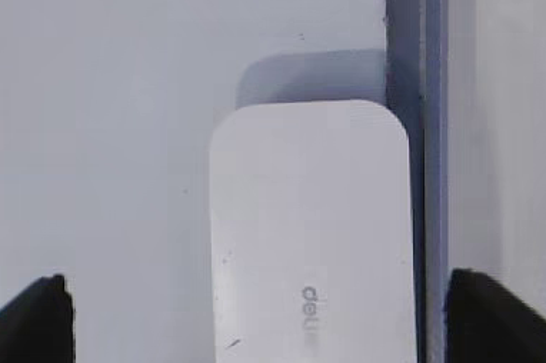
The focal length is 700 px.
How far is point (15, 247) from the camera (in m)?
0.255
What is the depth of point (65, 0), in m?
0.246
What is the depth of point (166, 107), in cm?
24.4
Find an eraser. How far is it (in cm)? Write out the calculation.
Position in the image: (313, 305)
Edges: (214, 316), (414, 309)
Size in pixels = sqrt((414 - 214)^2 + (316 - 309)^2) = 200 px
Real size ≈ 6.2 cm
Distance = focal length * real size / size in pixels = 700 * 6.2 / 200 = 21.7 cm
